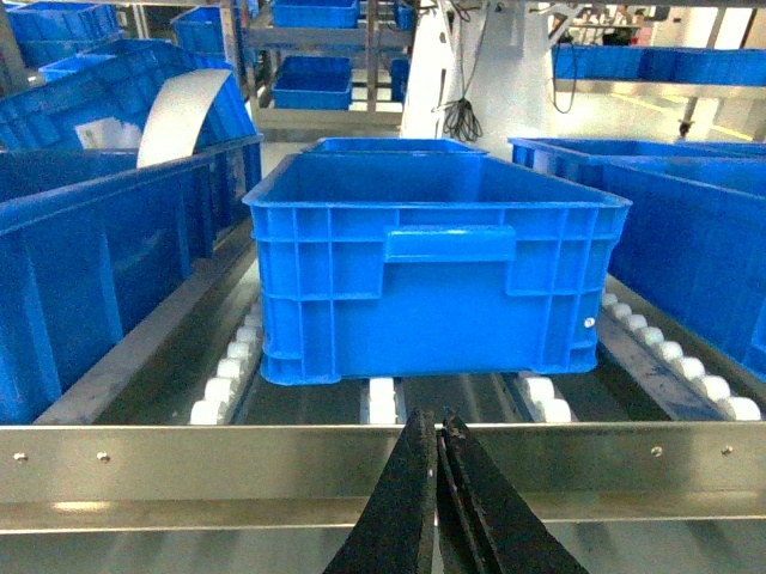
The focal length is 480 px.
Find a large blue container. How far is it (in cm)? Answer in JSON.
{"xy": [426, 263], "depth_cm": 39.3}
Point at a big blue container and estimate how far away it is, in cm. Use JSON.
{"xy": [102, 236], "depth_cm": 43.7}
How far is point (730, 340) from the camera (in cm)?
48.8
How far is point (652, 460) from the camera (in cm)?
37.1
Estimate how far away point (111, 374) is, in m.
0.406
